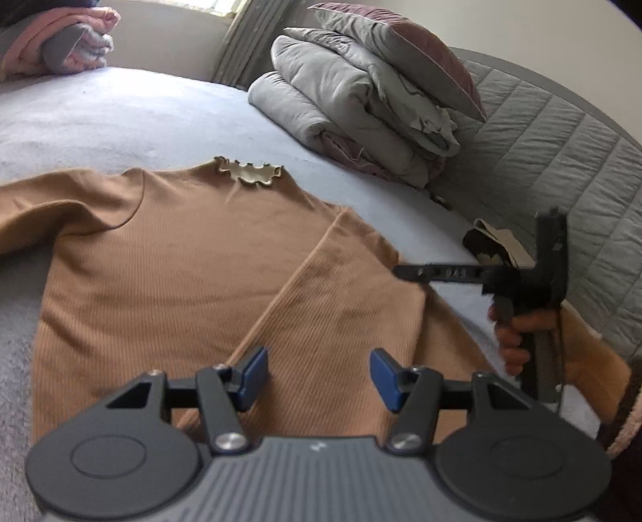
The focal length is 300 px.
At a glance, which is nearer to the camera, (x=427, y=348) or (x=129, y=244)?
(x=129, y=244)

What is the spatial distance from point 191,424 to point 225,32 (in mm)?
2478

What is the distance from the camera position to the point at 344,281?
26.4 cm

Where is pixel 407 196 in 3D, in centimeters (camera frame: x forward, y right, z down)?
(69.7, 21.8, -20.9)

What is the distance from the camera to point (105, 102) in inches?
16.17

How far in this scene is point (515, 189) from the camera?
2.374 ft

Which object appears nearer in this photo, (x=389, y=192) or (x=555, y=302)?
(x=555, y=302)

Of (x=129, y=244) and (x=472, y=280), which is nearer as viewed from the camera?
(x=129, y=244)

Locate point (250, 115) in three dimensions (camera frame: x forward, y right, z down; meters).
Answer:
(0.741, -0.192, -0.472)

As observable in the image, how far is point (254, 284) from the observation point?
0.209 m

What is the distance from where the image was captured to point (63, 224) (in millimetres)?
142

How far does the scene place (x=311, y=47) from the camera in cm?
71.4

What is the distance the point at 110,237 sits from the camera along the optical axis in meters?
0.168

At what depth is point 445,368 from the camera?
0.754 ft

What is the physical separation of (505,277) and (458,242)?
399 mm

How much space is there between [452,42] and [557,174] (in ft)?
2.786

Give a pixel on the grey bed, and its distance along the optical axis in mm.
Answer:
(120,113), 394 mm

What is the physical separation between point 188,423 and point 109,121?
48.6 centimetres
